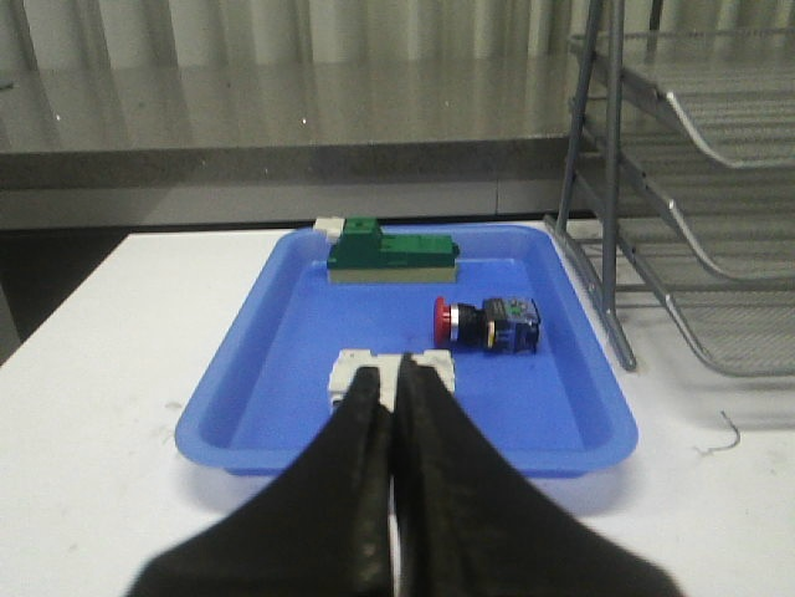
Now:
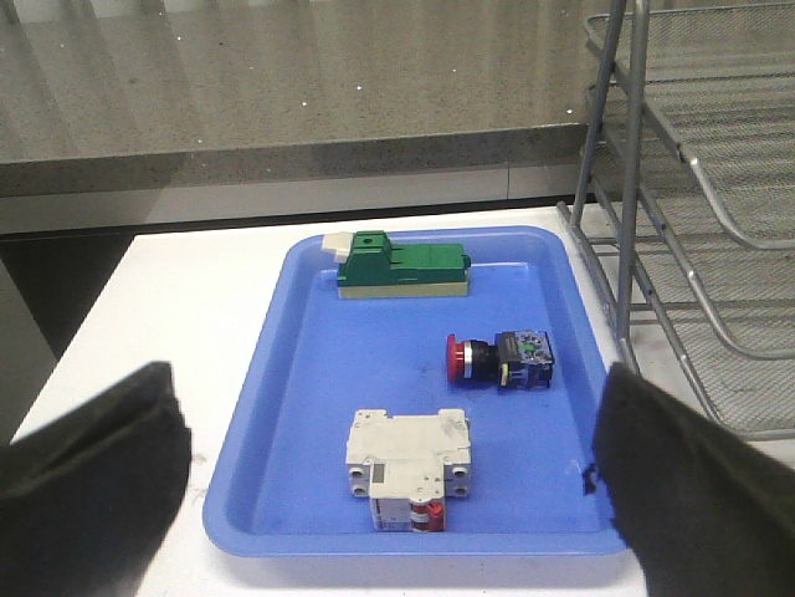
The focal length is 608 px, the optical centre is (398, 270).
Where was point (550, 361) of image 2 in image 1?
[537, 321]
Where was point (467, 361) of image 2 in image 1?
[454, 322]
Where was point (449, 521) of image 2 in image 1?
hidden
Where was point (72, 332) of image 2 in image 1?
hidden
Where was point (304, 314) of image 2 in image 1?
[293, 293]
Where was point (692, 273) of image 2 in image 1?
[673, 207]
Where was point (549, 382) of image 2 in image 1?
[536, 346]
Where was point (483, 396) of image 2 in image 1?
[470, 358]
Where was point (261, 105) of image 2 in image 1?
[263, 122]
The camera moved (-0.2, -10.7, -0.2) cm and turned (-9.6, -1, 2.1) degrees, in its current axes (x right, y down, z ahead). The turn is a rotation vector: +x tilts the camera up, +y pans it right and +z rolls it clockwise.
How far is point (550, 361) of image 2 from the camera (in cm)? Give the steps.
Match in image 1: (537, 321)
Lens distortion: small
With the camera's turn undone = (537, 321) rotated by (9.6, 1, -2.1) degrees = (548, 214)
Parallax in y = 214 - 361 = -147 px
Pixels from centre = 214 - 270 = -56 px
Depth = (focal length * move down - pixels from centre * move ahead) / parallax = (608 * (-10.7) - (-56) * (-0.2)) / (-147) = (-6505.6 - 11.2) / (-147) = -6516.8 / (-147) = 44.3 cm
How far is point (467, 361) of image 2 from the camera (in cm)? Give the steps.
Match in image 1: (454, 322)
Lens distortion: small
With the camera's turn undone = (454, 322) rotated by (9.6, 1, -2.1) degrees = (465, 218)
Parallax in y = 218 - 361 = -143 px
Pixels from centre = 218 - 270 = -52 px
Depth = (focal length * move down - pixels from centre * move ahead) / parallax = (608 * (-10.7) - (-52) * (-0.2)) / (-143) = (-6505.6 - 10.4) / (-143) = -6516 / (-143) = 45.6 cm
